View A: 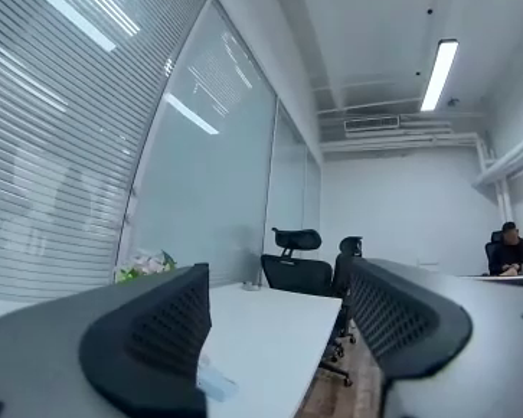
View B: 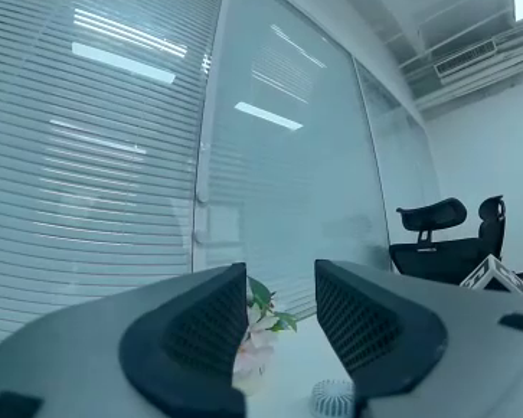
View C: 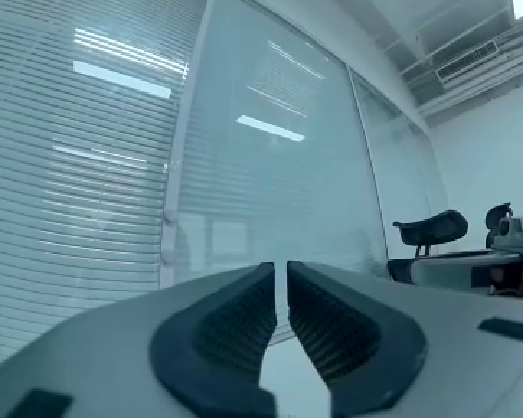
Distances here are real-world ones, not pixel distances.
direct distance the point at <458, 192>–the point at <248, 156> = 3.17 meters
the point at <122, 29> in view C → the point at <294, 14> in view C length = 1.12 meters
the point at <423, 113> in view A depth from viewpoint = 2.88 meters
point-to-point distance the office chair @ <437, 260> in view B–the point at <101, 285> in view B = 1.23 meters
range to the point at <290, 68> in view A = 2.09 meters
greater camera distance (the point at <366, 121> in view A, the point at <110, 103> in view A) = the point at <366, 121> in view A
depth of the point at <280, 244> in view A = 1.53 meters
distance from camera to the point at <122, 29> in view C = 0.49 meters
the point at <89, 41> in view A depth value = 0.45 meters
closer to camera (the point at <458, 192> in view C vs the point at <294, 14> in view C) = the point at <294, 14> in view C
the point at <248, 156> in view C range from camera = 0.71 meters
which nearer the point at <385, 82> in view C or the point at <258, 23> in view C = the point at <258, 23> in view C
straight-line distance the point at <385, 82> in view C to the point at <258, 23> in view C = 1.69 meters
